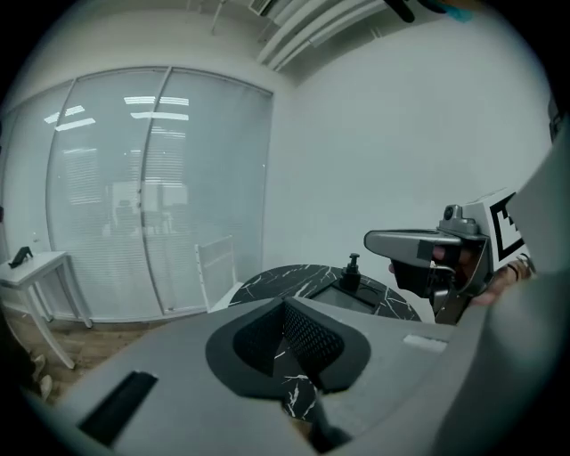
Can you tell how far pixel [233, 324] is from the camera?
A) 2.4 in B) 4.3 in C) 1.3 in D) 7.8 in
A
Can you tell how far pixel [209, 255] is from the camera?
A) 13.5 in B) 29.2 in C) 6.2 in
B
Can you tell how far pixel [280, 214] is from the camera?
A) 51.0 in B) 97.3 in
A
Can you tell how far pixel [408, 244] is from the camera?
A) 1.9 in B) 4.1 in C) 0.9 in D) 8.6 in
B
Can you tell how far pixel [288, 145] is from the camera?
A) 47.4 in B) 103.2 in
A
